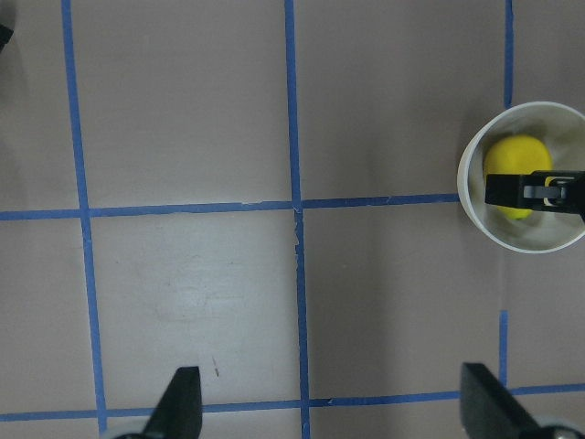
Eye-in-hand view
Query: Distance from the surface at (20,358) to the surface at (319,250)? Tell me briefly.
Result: Best guess: 370 millimetres.
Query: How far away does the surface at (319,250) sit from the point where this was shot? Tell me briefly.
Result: The camera is 488 millimetres from the surface at (319,250).
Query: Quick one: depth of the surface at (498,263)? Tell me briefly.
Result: It's 498 millimetres away.
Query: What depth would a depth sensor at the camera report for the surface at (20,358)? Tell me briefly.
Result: Close to 490 millimetres.
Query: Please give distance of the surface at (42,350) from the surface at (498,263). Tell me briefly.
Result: ~543 millimetres
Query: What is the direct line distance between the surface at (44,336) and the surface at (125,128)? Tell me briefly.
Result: That's roughly 258 millimetres.
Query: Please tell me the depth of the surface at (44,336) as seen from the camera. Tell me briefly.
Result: I'd estimate 488 millimetres.
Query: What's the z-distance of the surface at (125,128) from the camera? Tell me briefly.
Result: Its depth is about 467 millimetres.
